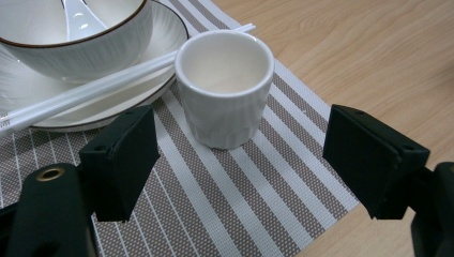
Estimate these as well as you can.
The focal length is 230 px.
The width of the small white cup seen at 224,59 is 56 mm.
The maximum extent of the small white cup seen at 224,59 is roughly 86 mm.
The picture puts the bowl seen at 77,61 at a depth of 159 mm.
